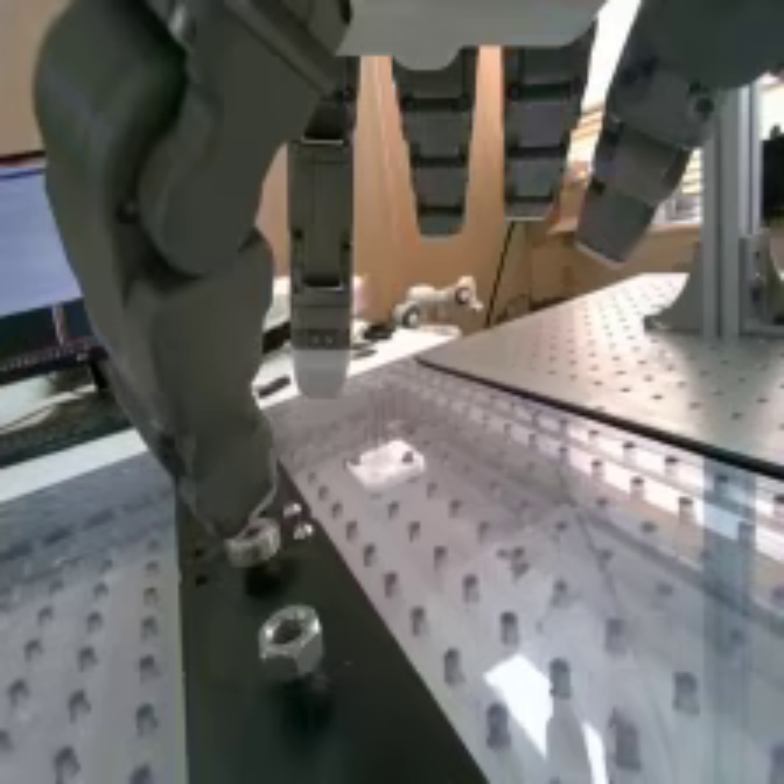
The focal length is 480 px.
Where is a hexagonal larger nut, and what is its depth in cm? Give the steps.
Pixel: (288, 642)
Opposite edges: (260, 644), (323, 644)
Size in pixels = 323 - 260 = 63 px
Actual size ≈ 1.9 cm
Depth = focal length * actual size / size in pixels = 480 * 1.9 / 63 = 14.5 cm
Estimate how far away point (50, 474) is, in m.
0.68
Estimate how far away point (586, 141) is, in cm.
310.6
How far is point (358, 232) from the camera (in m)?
2.69
